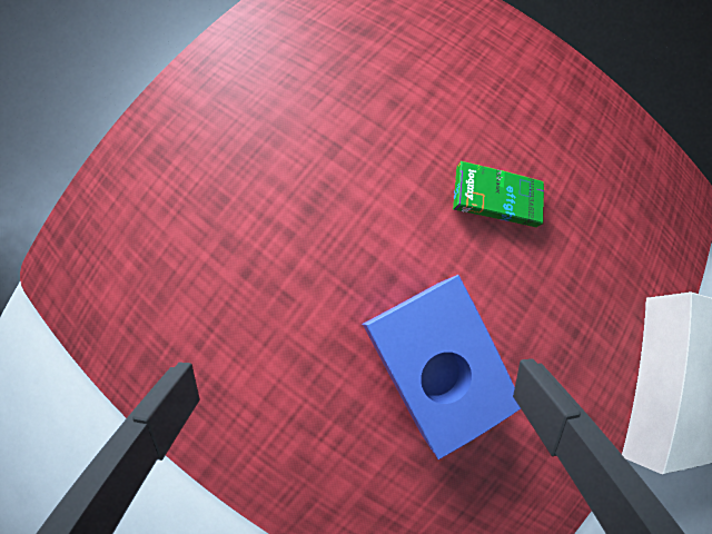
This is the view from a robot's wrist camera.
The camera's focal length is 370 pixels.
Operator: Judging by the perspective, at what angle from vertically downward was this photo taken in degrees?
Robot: 9
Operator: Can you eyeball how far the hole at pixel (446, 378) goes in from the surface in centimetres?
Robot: 2
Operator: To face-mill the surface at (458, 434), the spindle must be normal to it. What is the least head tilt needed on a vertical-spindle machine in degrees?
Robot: 0
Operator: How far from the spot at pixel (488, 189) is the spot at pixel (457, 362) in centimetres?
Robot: 10
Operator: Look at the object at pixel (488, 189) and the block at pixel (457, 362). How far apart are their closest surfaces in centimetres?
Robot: 5
